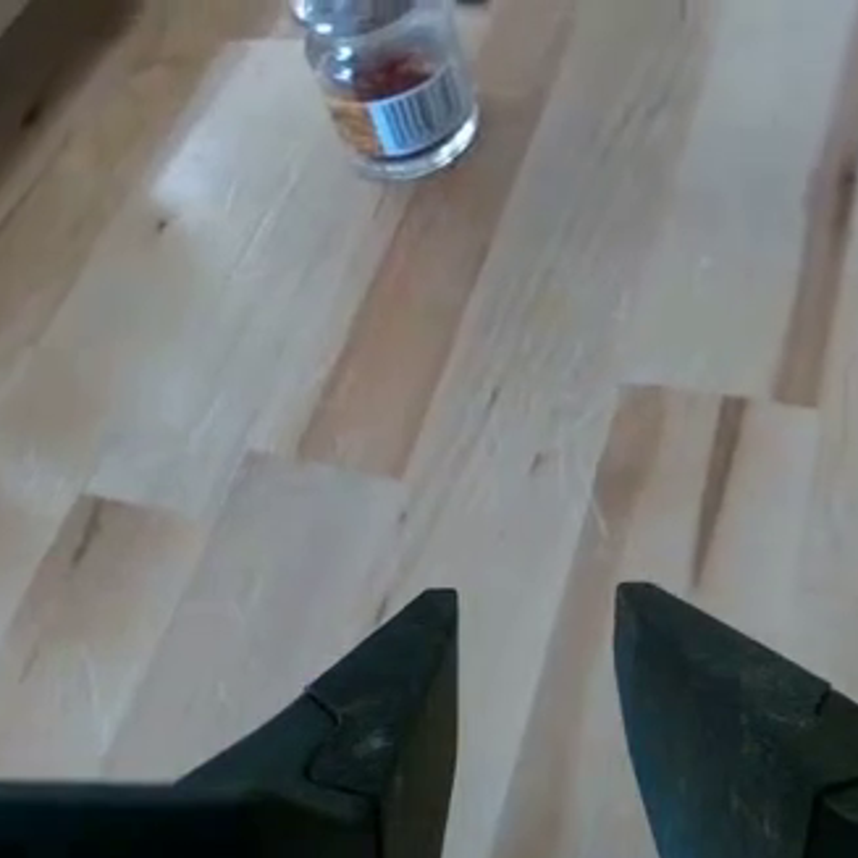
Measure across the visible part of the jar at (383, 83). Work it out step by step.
Physical size ≈ 4.0 cm
Endpoints: (325, 98), (465, 63)
Size in pixels = √((465 - 325)² + (98 - 63)²) = 144 px
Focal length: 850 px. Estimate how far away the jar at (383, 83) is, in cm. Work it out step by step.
Depth = focal length × physical size / size in pixels = 850 × 4.0 / 144 = 23.6 cm
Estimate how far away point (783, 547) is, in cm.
17.0
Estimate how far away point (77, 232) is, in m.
0.276
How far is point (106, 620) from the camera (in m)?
0.202
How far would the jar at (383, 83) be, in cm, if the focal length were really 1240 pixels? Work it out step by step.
Depth = focal length × physical size / size in pixels = 1240 × 4.0 / 144 = 34.4 cm
